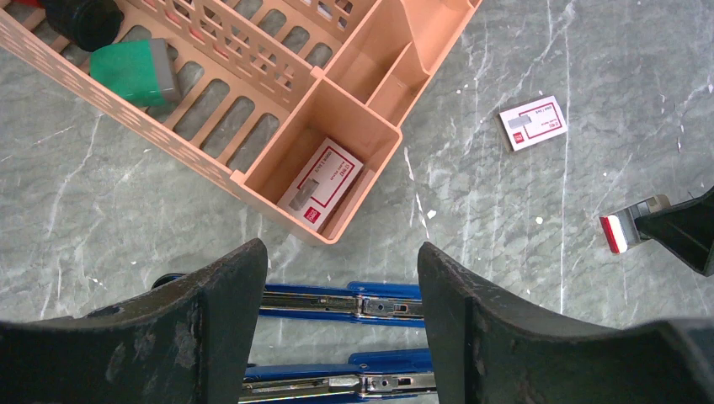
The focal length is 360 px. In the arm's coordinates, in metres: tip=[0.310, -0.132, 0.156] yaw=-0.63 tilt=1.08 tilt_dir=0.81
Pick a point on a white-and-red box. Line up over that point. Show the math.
White-and-red box: pixel (321, 184)
Spot straight below the gripper: (304, 257)
Offset right in the image ~ 0.009 m
Offset up in the image ~ 0.056 m
Image right, in the arm's axes = (cos(yaw), sin(yaw)) = (cos(-0.63), sin(-0.63)) = (0.808, -0.589)
Image up, in the arm's axes = (-sin(yaw), cos(yaw)) = (0.589, 0.808)
Move = offset right * image right + offset up * image up = 0.009 * (0.808, -0.589) + 0.056 * (0.589, 0.808) = (0.040, 0.040) m
Target = tip + move = (0.310, -0.132) + (0.040, 0.040) = (0.350, -0.092) m
Length of the move = sqrt(0.040**2 + 0.040**2) = 0.057 m
Lined up already (within 0.02 m)? 0.057 >= 0.02, so no
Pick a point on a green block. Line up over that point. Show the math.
Green block: pixel (130, 65)
Spot straight below the gripper: (304, 257)
Offset right in the image ~ -0.132 m
Offset up in the image ~ 0.130 m
Image right, in the arm's axes = (cos(yaw), sin(yaw)) = (cos(-0.63), sin(-0.63)) = (0.808, -0.589)
Image up, in the arm's axes = (-sin(yaw), cos(yaw)) = (0.589, 0.808)
Move = offset right * image right + offset up * image up = -0.132 * (0.808, -0.589) + 0.130 * (0.589, 0.808) = (-0.030, 0.183) m
Target = tip + move = (0.310, -0.132) + (-0.030, 0.183) = (0.280, 0.051) m
Length of the move = sqrt((-0.030)**2 + 0.183**2) = 0.185 m
Lined up already (within 0.02 m)? 0.185 >= 0.02, so no
